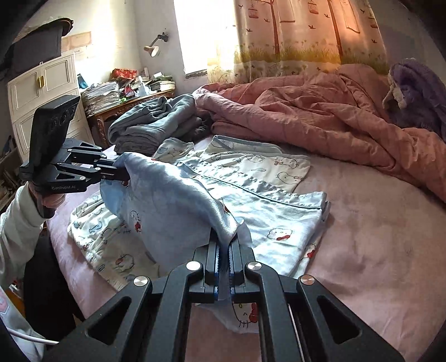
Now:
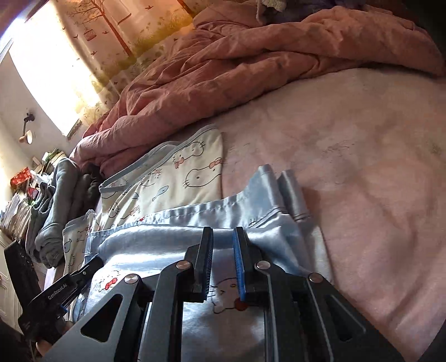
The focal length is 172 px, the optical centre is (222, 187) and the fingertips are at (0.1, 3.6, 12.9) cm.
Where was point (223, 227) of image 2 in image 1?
[285, 200]
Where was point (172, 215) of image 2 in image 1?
[263, 183]
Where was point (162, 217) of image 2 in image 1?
[257, 180]
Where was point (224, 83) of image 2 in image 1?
[331, 138]
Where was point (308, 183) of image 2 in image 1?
[332, 213]
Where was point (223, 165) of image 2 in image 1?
[301, 181]
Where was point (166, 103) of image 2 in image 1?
[292, 124]
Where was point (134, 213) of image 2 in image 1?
[233, 168]
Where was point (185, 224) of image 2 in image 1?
[268, 191]
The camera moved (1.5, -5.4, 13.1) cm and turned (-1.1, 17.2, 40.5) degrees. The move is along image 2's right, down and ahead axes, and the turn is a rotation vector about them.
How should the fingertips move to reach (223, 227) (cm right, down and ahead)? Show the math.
Same point in image 1: (285, 200)
Lens distortion: small
Without the rotation = (285, 200) rotated by (1.1, -17.2, -40.5) degrees = (227, 172)
Parallax in y = 172 - 227 = -55 px
Pixels from centre = 172 - 187 = -15 px
Depth = (focal length * move down - pixels from centre * move ahead) / parallax = (172 * (-5.4) - (-15) * 13.1) / (-55) = (-928.8 - (-196.5)) / (-55) = -732.3 / (-55) = 13.3 cm
Right of the camera = (x - centre x) * depth / focal length = (223 - 222) * 13.3 / 172 = 0.1 cm
Down from the camera = (y - centre y) * depth / focal length = (227 - 187) * 13.3 / 172 = 3.1 cm
Offset = (right, down, depth) - fingertips = (0.1, 3.1, 13.3) - (0.1, 3.6, 12.9) = (0.0, -0.5, 0.4) cm
Is that point where the fingertips would close? yes
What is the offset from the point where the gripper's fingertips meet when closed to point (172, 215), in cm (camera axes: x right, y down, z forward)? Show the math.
Same point in image 1: (263, 183)
Lens distortion: small
Without the rotation = (263, 183) rotated by (1.1, -17.2, -40.5) degrees = (201, 172)
Parallax in y = 172 - 215 = -43 px
Pixels from centre = 172 - 187 = -15 px
Depth = (focal length * move down - pixels from centre * move ahead) / parallax = (172 * (-5.4) - (-15) * 13.1) / (-43) = (-928.8 - (-196.5)) / (-43) = -732.3 / (-43) = 17.0 cm
Right of the camera: about -5.2 cm
Down from the camera: about 2.8 cm
Offset = (right, down, depth) - fingertips = (-5.2, 2.8, 17.0) - (0.1, 3.6, 12.9) = (-5.3, -0.8, 4.1) cm
Is that point where the fingertips would close? no
